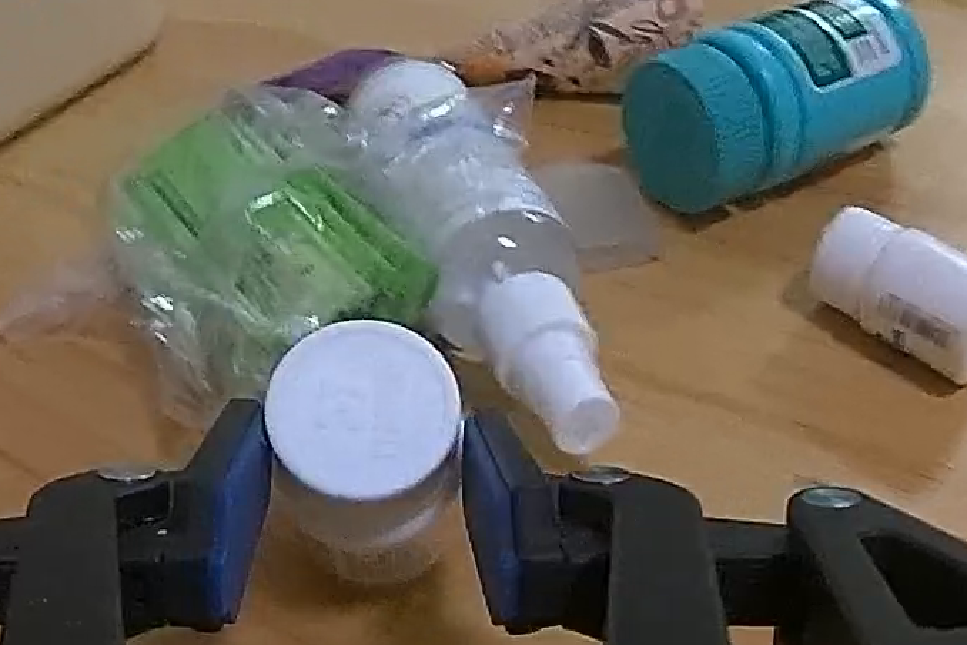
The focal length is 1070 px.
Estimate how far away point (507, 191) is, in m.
0.23
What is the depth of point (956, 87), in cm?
32.7
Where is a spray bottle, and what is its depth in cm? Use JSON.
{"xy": [511, 256], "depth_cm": 22.6}
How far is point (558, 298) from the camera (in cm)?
21.4
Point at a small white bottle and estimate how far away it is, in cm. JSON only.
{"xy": [910, 291], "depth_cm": 21.4}
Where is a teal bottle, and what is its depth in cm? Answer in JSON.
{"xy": [775, 99], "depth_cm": 26.2}
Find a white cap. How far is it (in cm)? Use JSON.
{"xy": [364, 413], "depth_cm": 13.9}
